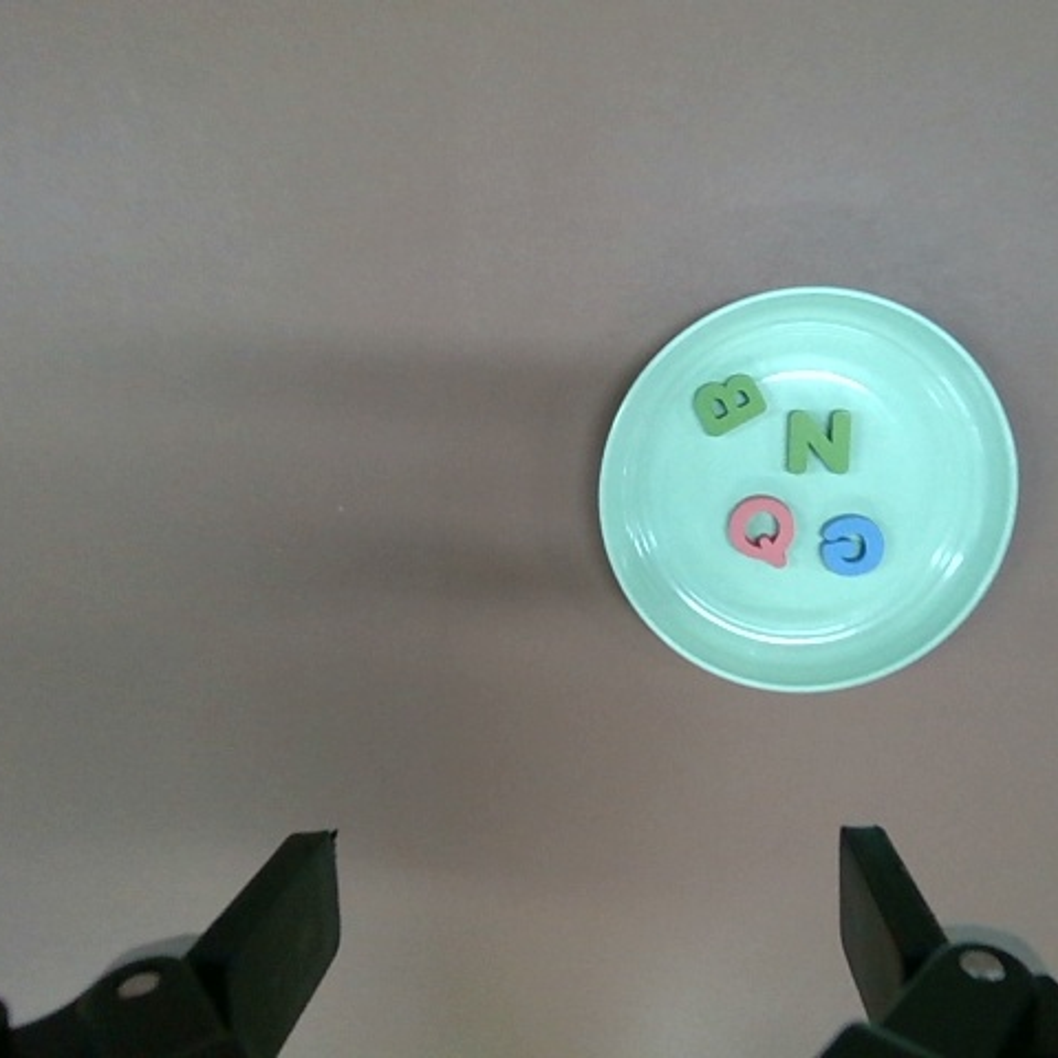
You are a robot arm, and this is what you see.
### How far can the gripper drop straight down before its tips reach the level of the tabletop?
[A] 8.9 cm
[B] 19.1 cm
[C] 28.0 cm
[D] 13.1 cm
C

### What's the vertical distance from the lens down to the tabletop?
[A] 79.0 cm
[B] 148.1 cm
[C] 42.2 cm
C

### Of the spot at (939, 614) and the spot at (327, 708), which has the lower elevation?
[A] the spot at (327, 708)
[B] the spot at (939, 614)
A

